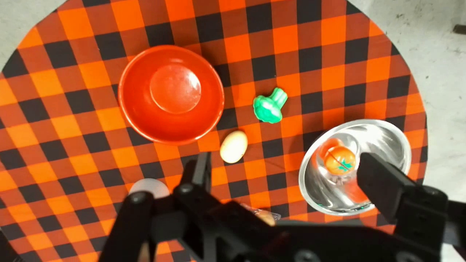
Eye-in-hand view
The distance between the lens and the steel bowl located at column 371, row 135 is 48.8 cm.
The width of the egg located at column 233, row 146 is 4.3 cm.
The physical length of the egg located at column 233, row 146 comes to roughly 6.3 cm.
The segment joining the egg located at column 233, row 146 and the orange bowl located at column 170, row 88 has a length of 15.1 cm.
